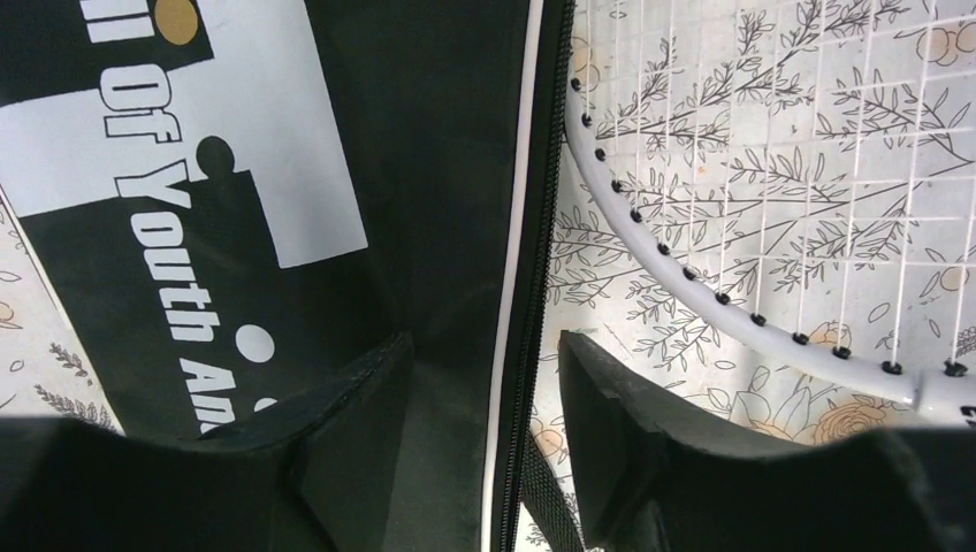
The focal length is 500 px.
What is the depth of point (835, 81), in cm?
14.7
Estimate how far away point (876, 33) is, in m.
0.142
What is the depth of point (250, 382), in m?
0.154
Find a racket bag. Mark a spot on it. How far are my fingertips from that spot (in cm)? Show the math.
Where the fingertips would meet: at (483, 343), depth ~ 14.9 cm
Racket bag: at (279, 160), depth ~ 13.0 cm
Ahead = object depth - fingertip depth = 13.0 - 14.9 = -1.9 cm
Right of the fingertips ~ -5.4 cm
Down from the fingertips ~ -5.1 cm
Straight-line distance = sqrt(ahead**2 + right**2 + down**2) = sqrt((-1.9)**2 + (-5.4)**2 + (-5.1)**2) = 7.7 cm
